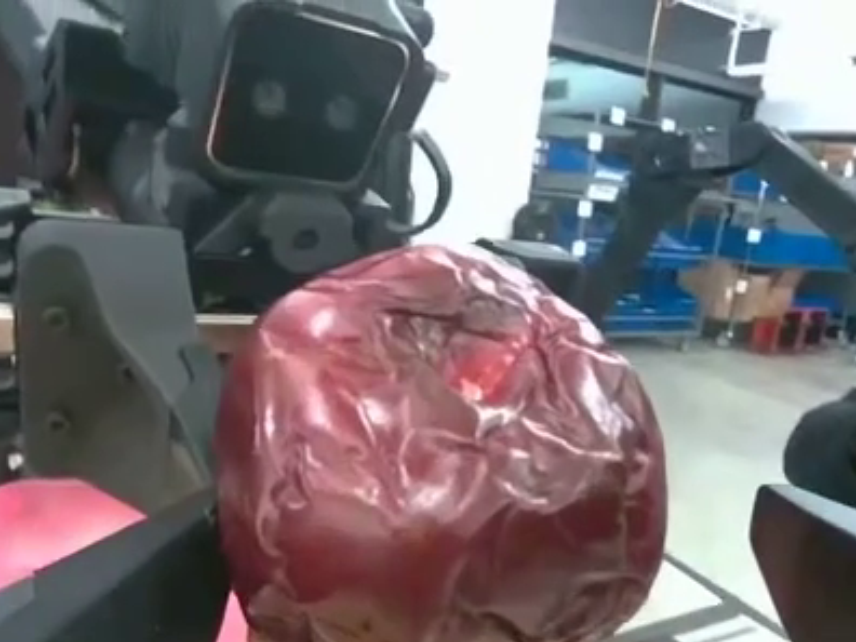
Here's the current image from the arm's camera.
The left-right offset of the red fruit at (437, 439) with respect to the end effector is 0.011 m left.
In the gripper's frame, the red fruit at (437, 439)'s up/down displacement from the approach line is 0.022 m up.
